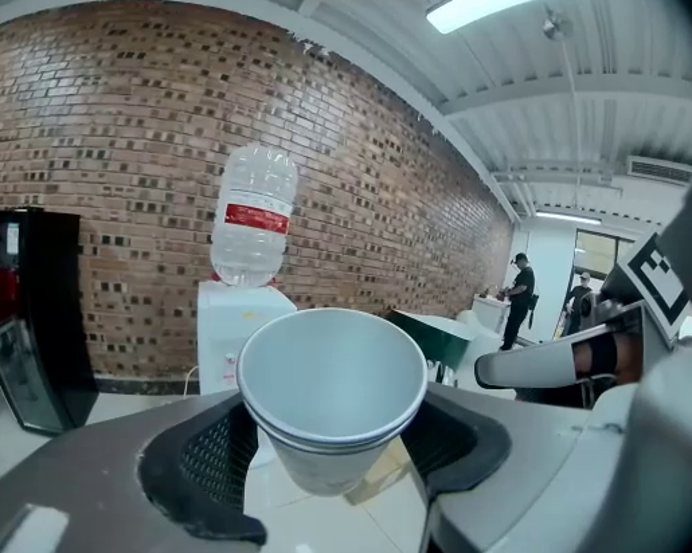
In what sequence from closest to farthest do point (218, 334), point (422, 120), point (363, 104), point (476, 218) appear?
1. point (218, 334)
2. point (363, 104)
3. point (422, 120)
4. point (476, 218)

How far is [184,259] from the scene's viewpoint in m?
0.816

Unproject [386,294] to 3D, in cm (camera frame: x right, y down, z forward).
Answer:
(33.9, 15.1, 169.8)

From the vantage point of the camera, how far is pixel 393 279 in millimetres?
1705

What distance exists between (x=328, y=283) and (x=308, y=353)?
1.248 m

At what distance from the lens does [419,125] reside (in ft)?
5.055

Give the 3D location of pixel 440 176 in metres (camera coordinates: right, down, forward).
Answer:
(0.936, -0.973, 1.823)

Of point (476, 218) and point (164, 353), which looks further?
point (476, 218)

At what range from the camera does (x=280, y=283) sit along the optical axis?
1148 millimetres

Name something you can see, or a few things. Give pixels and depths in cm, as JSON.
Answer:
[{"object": "dispenser", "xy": [238, 325], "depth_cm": 49.5}]

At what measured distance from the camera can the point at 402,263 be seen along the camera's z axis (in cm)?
173.3

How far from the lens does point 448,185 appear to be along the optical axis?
6.363ft

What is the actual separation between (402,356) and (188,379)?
1370mm

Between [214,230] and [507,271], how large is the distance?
5302 millimetres

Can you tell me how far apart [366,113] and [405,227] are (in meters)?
0.919

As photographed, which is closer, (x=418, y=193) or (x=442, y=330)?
(x=442, y=330)

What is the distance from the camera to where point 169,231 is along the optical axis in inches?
29.49

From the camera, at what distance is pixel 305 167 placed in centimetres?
107.5
